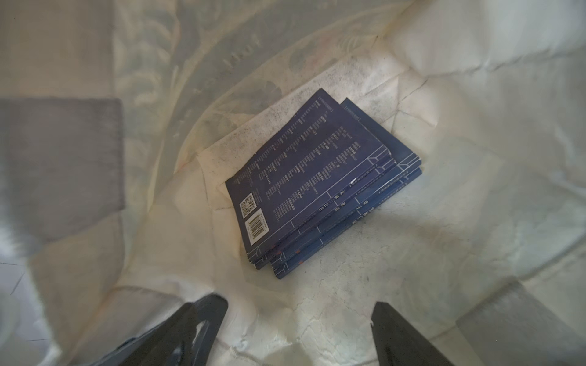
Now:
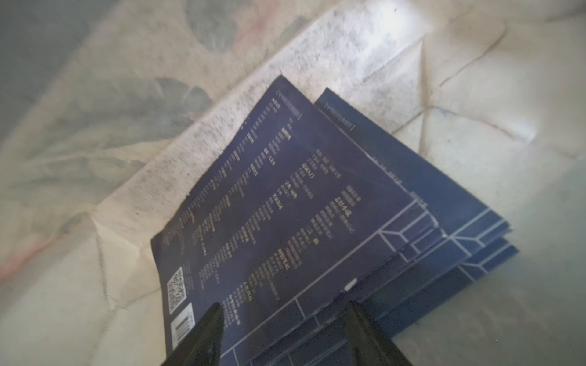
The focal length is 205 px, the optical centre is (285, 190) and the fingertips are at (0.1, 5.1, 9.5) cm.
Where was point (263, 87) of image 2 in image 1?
[308, 92]
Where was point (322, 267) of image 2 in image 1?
[340, 176]
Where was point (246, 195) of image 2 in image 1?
[298, 150]
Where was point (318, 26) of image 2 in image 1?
[342, 62]
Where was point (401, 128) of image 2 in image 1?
[383, 122]
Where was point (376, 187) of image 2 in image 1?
[367, 141]
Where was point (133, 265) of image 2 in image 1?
[214, 193]
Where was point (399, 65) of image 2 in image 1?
[385, 87]
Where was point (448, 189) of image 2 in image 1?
[399, 145]
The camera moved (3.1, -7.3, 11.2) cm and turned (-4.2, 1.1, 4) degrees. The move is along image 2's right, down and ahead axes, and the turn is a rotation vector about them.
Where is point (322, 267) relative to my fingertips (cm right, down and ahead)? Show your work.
In image 1: (340, 176)
Lens distortion: small, but non-square pixels can throw off triangulation
Depth by eye ≈ 10.1 cm
Right of the camera ≈ 1.8 cm
Down from the camera ≈ 3.5 cm
Offset = (right, down, depth) − fingertips = (1.8, 3.5, 10.1) − (0.1, 5.1, 9.5) = (1.7, -1.6, 0.6) cm
If I closed now, would that point be between the fingertips? maybe
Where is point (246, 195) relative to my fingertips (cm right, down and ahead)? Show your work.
In image 1: (298, 150)
Lens distortion: small
Without the rotation = (298, 150) rotated by (4.2, -1.1, -4) degrees = (291, 134)
Shift in y = 134 − 195 = -61 px
Pixels from centre = 134 − 190 = -56 px
Depth = (focal length × move down − pixels from centre × move ahead) / shift = (205 × (-7.3) − (-56) × 11.2) / (-61) = (-1496.5 − (-627.2)) / (-61) = -869.3 / (-61) = 14.3 cm
Right of the camera = (x − centre x) × depth / focal length = (246 − 285) × 14.3 / 205 = -2.7 cm
Down from the camera = (y − centre y) × depth / focal length = (195 − 190) × 14.3 / 205 = 0.3 cm
Offset = (right, down, depth) − fingertips = (-2.7, 0.3, 14.3) − (0.1, 5.1, 9.5) = (-2.8, -4.8, 4.8) cm
If I closed now, would that point be between the fingertips? no
